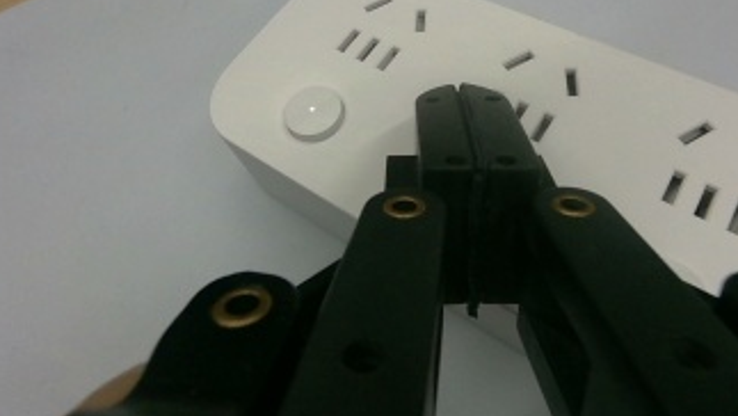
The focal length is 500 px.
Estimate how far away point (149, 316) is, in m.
0.137
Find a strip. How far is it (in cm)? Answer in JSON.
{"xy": [624, 145], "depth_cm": 11.1}
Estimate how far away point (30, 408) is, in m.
0.128
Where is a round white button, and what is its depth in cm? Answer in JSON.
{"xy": [316, 113], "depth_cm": 12.4}
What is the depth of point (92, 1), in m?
0.209
